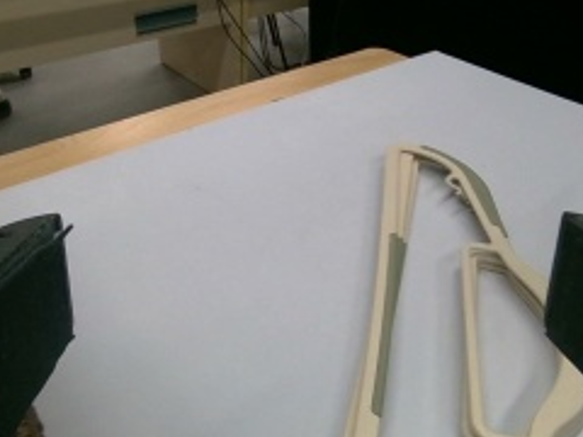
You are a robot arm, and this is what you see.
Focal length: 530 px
(1) Find the real distance, not the image one, between the surface at [414, 166] and the surface at [71, 379].
Solution: approx. 333 millimeters
(2) Is the surface at [319, 377] farther from the camera than the surface at [122, 151]? Reply YES or NO.
Solution: NO
(3) Compared to the surface at [71, 379], how much farther from the lens is the surface at [360, 27]?
Solution: approx. 1264 millimeters
(4) Can you measure the surface at [360, 27] to the surface at [385, 185]?
Solution: approx. 1228 millimeters
(5) What distance separates the surface at [414, 166] from the camera?
Solution: approx. 484 millimeters
